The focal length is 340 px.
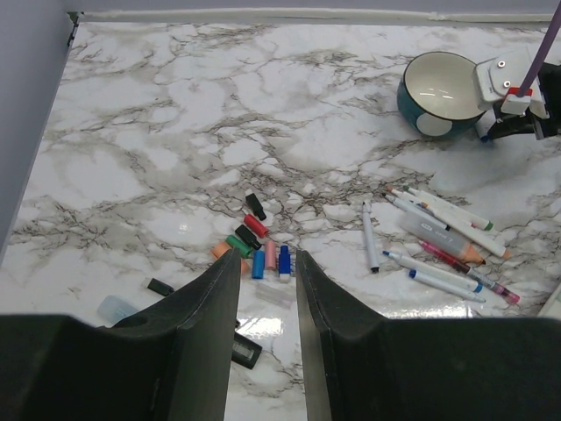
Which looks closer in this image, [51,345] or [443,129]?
[51,345]

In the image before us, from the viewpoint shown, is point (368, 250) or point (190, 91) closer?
point (368, 250)

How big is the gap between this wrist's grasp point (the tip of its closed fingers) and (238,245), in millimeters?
238

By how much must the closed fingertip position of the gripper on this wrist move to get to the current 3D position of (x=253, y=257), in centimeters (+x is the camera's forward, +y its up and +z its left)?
(23.5, -2.9, 2.6)

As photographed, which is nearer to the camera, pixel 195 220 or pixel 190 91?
pixel 195 220

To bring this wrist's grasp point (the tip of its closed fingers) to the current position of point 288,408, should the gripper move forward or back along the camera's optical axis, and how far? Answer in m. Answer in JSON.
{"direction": "forward", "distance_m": 0.179}

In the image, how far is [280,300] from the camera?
370mm

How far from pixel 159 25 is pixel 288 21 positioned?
208 mm

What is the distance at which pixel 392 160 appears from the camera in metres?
0.45

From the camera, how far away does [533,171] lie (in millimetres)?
448

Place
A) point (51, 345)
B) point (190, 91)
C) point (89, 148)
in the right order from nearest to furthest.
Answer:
point (51, 345), point (89, 148), point (190, 91)

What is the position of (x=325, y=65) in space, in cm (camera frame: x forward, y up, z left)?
(51.7, 22.6, -6.5)

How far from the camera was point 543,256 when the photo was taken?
39.9cm

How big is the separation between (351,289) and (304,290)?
29.3 cm

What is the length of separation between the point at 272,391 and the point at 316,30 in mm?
521

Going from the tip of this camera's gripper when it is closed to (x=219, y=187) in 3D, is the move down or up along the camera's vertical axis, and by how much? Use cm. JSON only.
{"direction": "up", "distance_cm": 5.3}

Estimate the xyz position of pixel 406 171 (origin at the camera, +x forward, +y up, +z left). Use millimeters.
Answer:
(443, 56, -160)

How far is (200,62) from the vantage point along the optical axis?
51.2 centimetres

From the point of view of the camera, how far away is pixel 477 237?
391mm

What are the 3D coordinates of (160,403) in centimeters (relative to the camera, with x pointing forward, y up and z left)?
(6.2, -3.4, 2.2)

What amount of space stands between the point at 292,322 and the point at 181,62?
406mm

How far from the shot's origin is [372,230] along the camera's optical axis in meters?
0.41

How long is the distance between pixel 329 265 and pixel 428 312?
0.385ft

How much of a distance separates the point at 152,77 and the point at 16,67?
0.17 metres

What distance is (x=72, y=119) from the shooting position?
0.46 meters

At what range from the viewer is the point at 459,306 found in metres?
0.37

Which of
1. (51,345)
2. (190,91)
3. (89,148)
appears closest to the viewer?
(51,345)
